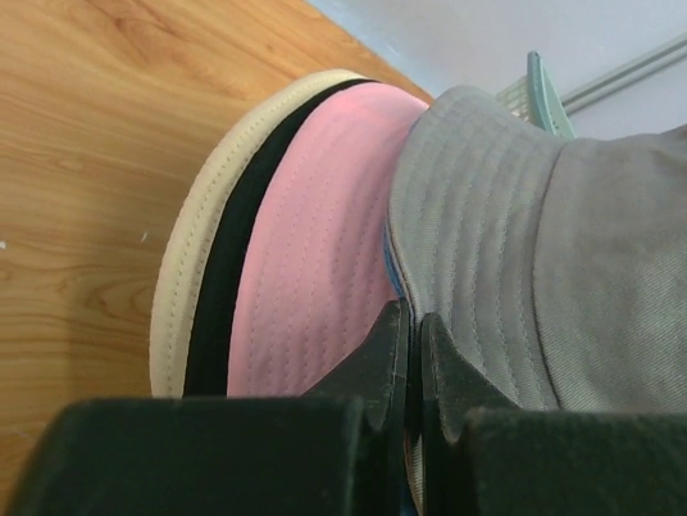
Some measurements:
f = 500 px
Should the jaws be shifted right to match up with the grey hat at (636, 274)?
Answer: Yes.
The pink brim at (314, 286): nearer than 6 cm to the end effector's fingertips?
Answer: Yes.
